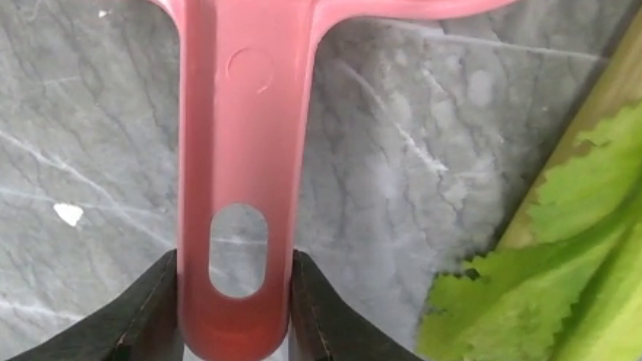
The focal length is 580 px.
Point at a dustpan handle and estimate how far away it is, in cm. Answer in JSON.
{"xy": [247, 37], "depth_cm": 11.5}
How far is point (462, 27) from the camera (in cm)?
14.9
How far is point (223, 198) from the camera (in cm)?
12.9
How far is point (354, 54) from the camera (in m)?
0.156
